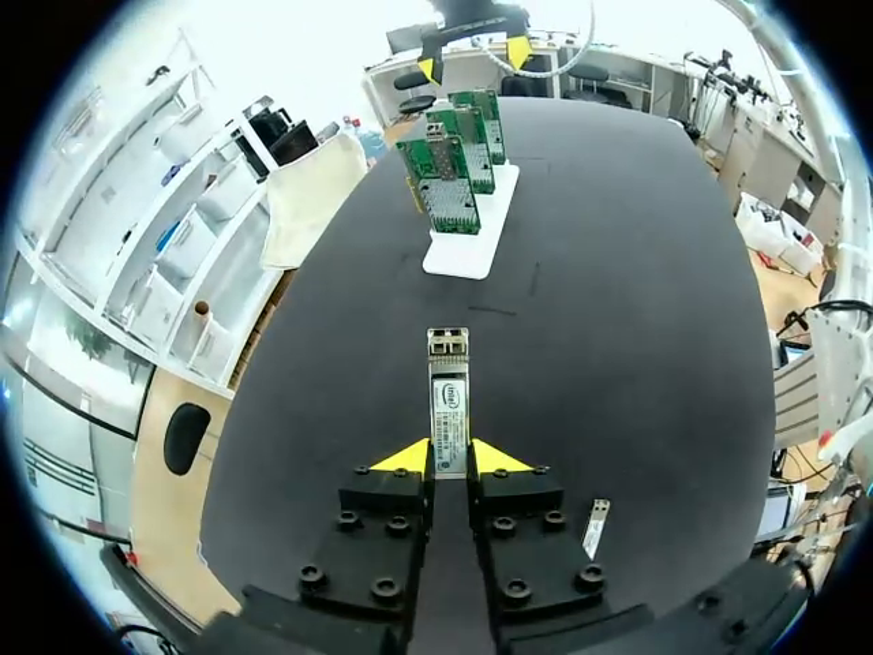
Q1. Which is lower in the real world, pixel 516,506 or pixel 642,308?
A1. pixel 642,308

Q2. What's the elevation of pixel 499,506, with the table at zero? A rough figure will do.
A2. approximately 16 cm

